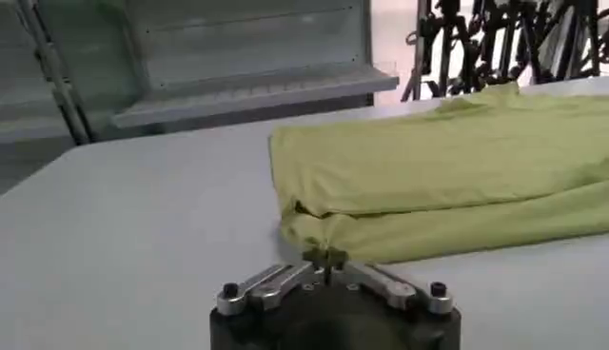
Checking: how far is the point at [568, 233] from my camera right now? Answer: approximately 22.3 centimeters
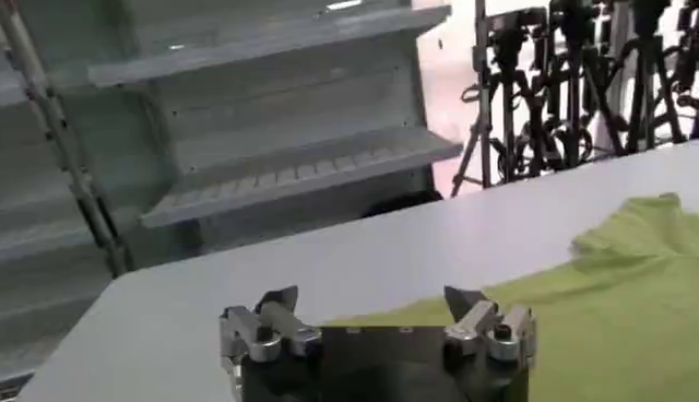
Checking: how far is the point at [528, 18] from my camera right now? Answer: approximately 100.4 centimeters
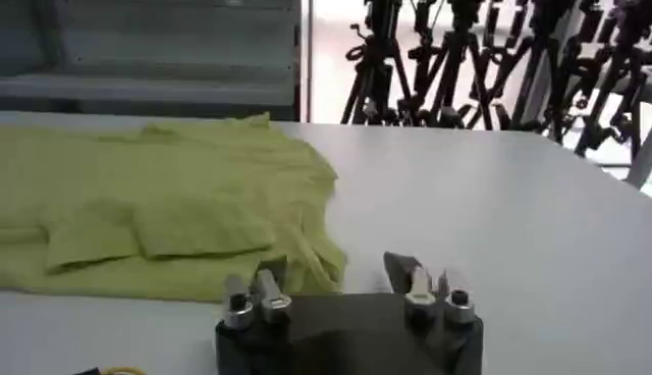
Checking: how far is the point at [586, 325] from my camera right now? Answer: approximately 20.3 centimeters
